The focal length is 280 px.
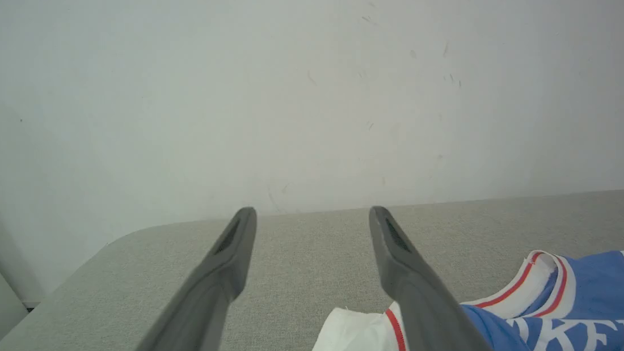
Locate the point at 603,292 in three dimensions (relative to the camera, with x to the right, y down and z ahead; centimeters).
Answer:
(27.7, 11.2, 24.0)

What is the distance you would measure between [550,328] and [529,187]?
1.891ft

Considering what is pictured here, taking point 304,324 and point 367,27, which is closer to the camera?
point 304,324

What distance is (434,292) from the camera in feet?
0.205

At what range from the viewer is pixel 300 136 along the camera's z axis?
23.71 inches

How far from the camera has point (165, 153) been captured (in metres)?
0.627

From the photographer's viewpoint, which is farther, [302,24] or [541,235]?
[302,24]

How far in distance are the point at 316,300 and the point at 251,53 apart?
1.512 ft

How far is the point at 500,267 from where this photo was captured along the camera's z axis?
0.972ft

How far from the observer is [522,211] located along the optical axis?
1.318ft

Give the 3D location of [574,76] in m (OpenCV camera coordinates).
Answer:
(0.542, -0.206, 0.531)

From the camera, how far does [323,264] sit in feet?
1.123

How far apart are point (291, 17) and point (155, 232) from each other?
0.460 metres

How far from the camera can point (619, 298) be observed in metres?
0.233

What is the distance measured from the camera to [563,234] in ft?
1.102

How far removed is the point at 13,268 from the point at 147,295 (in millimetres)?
818

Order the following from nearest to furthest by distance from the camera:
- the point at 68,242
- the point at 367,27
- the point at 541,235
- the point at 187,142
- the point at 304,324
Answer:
the point at 304,324, the point at 541,235, the point at 367,27, the point at 187,142, the point at 68,242

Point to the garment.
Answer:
[585, 317]
